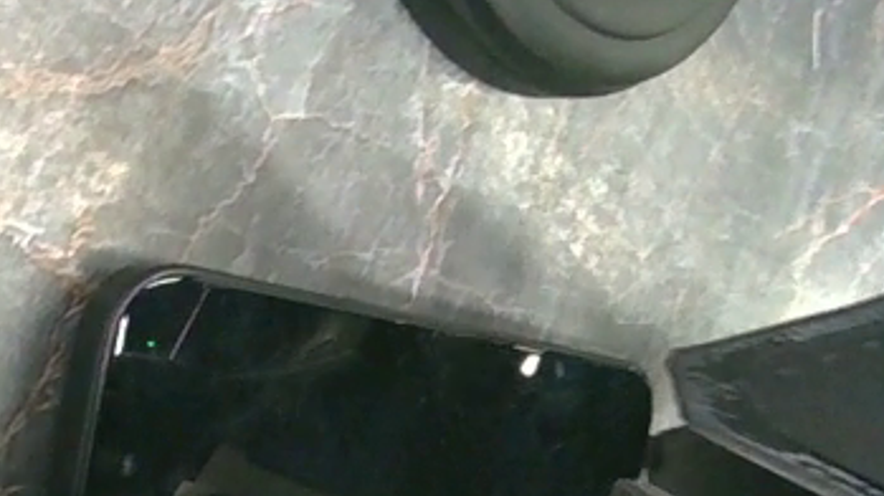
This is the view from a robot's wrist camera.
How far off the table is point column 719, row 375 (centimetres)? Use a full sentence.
Point column 719, row 375 is 4.9 cm above the table.

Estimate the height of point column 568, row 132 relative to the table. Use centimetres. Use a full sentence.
Relative to the table, the height of point column 568, row 132 is 0.0 cm.

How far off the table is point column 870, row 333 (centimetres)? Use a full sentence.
Point column 870, row 333 is 6.6 cm above the table.

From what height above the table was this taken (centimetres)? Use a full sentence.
The lens's height over the table is 13.4 cm.

